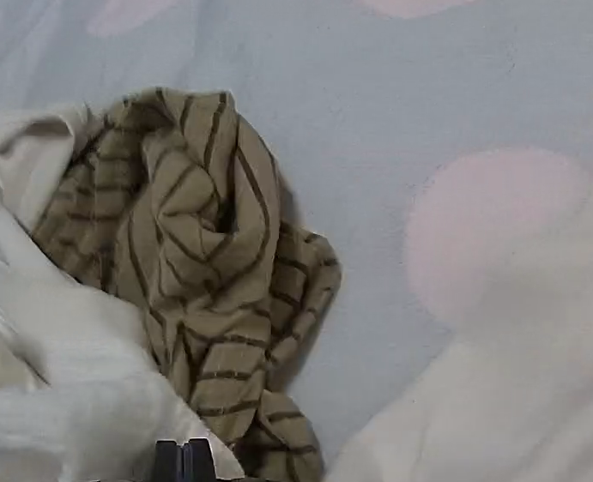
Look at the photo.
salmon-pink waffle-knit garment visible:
false
range the tan striped garment seen at [209, 237] to the spot at pixel [418, 408]:
0.083m
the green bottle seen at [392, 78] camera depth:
not in view
the spot at pixel [293, 288] depth estimate:
0.208m
